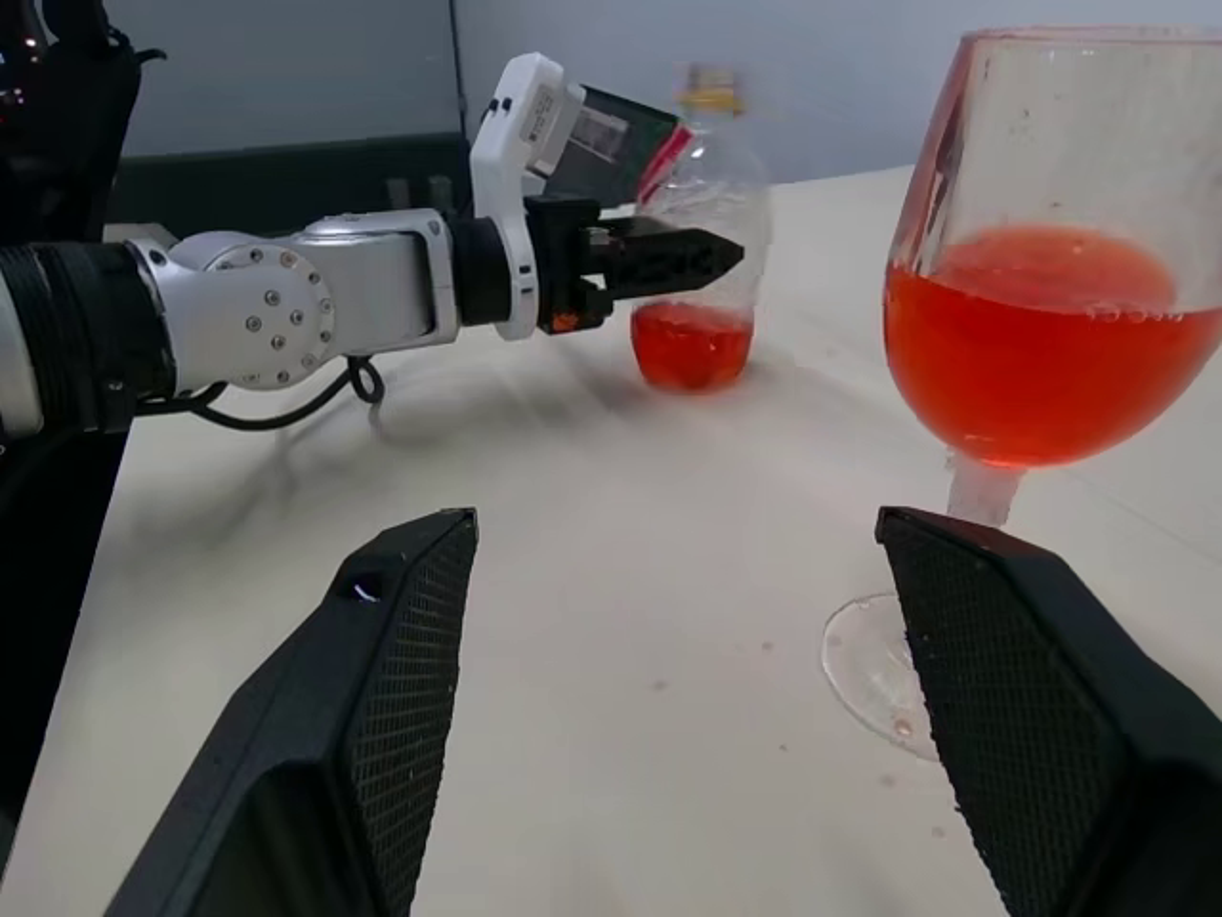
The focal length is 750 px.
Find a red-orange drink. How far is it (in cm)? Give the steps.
Position in the image: (694, 348)
Opposite edges: (632, 338), (745, 357)
Span in the image = √((745 - 632)² + (357 - 338)²) = 115 px
Real span ≈ 6.2 cm
Distance from the camera = focal length · real span / span in the image = 750 · 6.2 / 115 = 40.4 cm
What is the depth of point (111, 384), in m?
0.269
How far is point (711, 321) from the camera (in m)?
0.384
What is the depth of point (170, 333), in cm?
27.5
